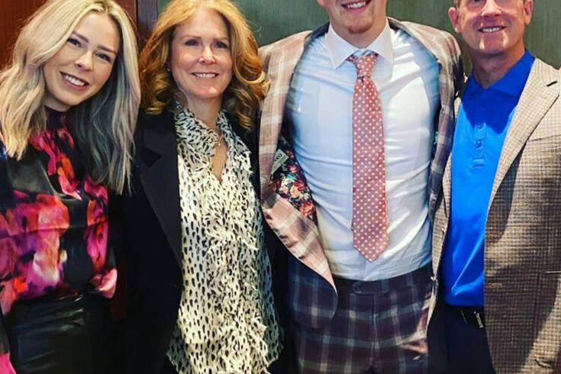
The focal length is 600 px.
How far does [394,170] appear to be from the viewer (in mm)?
1820

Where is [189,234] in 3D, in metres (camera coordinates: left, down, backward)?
(0.26, 0.13, -1.70)

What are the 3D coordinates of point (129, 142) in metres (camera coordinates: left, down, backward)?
(0.45, -0.13, -1.78)

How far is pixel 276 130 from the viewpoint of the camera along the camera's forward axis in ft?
6.12

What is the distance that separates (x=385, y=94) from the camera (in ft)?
6.04

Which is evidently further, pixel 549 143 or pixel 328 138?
pixel 328 138

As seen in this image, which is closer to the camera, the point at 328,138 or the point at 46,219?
the point at 46,219

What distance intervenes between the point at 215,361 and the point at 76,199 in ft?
1.93

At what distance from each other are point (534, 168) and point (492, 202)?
0.45 ft

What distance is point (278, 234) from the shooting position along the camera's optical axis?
70.1 inches

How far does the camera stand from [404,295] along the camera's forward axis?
71.8 inches

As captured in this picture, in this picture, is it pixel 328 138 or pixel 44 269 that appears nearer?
pixel 44 269

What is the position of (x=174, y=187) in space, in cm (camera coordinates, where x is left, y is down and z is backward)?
(30, 0, -171)

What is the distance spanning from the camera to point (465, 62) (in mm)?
2208

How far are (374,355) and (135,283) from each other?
76 centimetres

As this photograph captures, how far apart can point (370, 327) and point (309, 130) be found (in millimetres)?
639

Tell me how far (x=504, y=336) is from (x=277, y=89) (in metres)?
0.99

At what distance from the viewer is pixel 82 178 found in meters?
1.69

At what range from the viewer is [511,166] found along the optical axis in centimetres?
151

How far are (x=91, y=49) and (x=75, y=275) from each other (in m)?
0.61

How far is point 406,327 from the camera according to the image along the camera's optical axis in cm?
182
